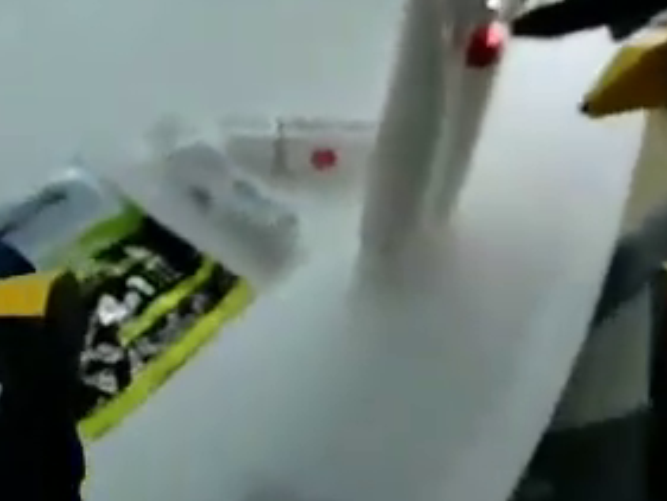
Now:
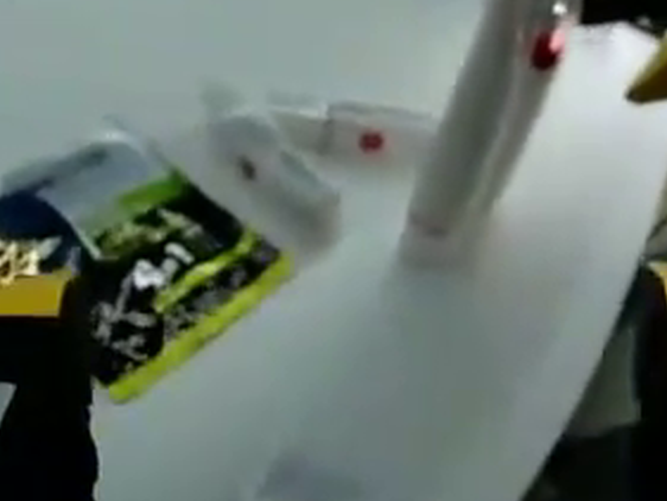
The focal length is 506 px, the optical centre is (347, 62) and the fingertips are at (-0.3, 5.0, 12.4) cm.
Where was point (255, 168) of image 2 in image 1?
[208, 196]
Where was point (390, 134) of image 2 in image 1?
[342, 148]
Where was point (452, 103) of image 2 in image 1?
[386, 111]
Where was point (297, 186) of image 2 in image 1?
[251, 210]
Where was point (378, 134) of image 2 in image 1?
[330, 149]
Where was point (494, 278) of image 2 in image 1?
[455, 288]
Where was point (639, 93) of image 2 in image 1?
[596, 104]
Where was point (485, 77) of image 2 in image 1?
[417, 80]
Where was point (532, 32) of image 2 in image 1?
[465, 28]
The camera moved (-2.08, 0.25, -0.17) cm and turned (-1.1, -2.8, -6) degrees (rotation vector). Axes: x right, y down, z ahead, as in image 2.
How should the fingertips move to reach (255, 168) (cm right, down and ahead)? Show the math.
Match in image 1: (208, 196)
Lens distortion: too large to triangulate
Depth ≈ 29.2 cm
Right of the camera ≈ -5.5 cm
Down from the camera ≈ 6.3 cm
From the fingertips = (right, down, depth) - fingertips = (-5.5, 6.3, 29.2) - (-0.3, 5.0, 12.4) = (-5.2, 1.3, 16.8) cm
Between the fingers? no
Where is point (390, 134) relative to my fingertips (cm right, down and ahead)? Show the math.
Match in image 1: (342, 148)
Lens distortion: small
With the camera's turn undone = (342, 148) rotated by (1.1, 2.8, 6) degrees = (358, 138)
Parallax in x = 358 - 390 = -32 px
Pixels from centre = 358 - 347 = 11 px
Depth = (focal length × move right - pixels from centre × move ahead) / parallax = (506 × (-2.08) - 11 × (-0.17)) / (-32) = (-1052.48 - (-1.87)) / (-32) = -1050.61 / (-32) = 32.8 cm
Right of the camera = (x - centre x) × depth / focal length = (390 - 347) × 32.8 / 506 = 2.8 cm
Down from the camera = (y - centre y) × depth / focal length = (134 - 62) × 32.8 / 506 = 4.7 cm
From the fingertips = (right, down, depth) - fingertips = (2.8, 4.7, 32.8) - (-0.3, 5.0, 12.4) = (3.1, -0.3, 20.4) cm
Between the fingers? no
